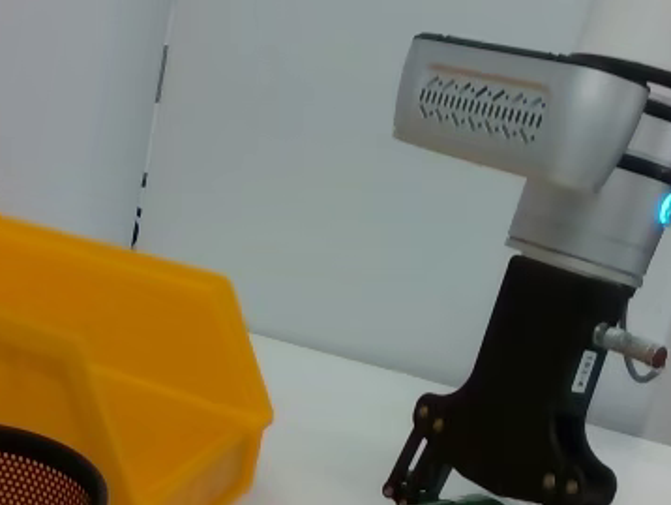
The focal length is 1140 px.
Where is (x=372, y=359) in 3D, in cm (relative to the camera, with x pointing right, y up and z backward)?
(2.8, -8.2, -87.7)

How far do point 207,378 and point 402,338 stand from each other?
34.6 centimetres

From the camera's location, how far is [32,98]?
2.289ft

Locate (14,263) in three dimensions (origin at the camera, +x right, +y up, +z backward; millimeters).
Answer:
(-162, -6, -566)

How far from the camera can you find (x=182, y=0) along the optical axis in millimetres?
861

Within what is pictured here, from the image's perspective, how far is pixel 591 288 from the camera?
0.475 meters

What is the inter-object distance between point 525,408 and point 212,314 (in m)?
0.150

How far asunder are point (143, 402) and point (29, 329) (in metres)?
0.142

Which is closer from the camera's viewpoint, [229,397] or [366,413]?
[229,397]

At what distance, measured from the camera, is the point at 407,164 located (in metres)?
0.844

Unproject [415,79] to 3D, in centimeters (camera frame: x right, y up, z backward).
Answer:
(3.2, 7.1, -47.3)

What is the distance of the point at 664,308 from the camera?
820mm

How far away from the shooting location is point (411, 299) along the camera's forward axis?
86.1 centimetres

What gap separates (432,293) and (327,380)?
0.357 ft

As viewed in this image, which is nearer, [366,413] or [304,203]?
[366,413]

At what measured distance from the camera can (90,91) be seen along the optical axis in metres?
0.773

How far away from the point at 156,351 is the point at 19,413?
12.7 centimetres

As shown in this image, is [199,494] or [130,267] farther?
[130,267]

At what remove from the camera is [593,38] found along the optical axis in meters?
0.493

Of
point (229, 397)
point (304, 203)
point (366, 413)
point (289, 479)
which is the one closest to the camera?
point (229, 397)

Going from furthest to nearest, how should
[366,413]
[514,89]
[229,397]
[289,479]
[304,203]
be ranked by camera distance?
[304,203], [366,413], [289,479], [229,397], [514,89]

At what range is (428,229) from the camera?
848mm

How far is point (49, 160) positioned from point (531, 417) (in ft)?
1.290
